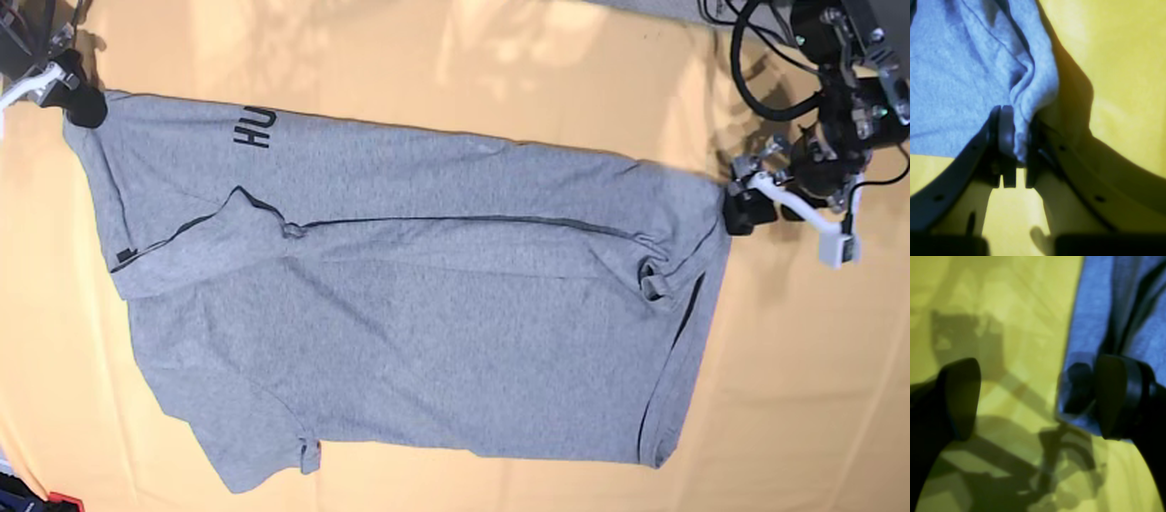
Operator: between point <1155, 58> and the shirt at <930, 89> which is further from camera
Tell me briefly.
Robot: The shirt at <930, 89>.
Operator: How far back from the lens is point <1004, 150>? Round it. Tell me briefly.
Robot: About 10 cm.
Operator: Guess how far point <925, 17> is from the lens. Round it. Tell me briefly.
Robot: Close to 17 cm.
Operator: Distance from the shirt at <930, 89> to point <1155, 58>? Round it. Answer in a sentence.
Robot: It's about 18 cm.
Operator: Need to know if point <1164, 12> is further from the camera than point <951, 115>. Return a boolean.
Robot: False
